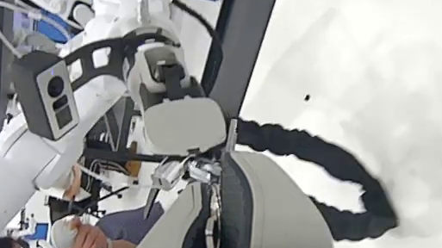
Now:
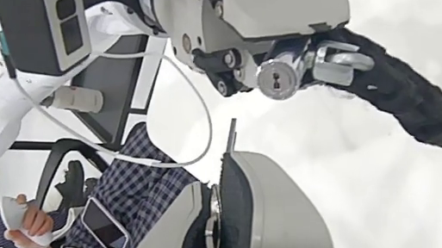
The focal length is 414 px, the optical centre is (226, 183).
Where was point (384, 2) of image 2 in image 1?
[439, 55]
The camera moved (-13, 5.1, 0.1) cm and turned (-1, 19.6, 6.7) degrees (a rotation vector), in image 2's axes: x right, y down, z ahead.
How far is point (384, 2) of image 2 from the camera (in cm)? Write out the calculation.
In image 1: (439, 55)
Lens distortion: too large to triangulate
Depth ≈ 46.4 cm
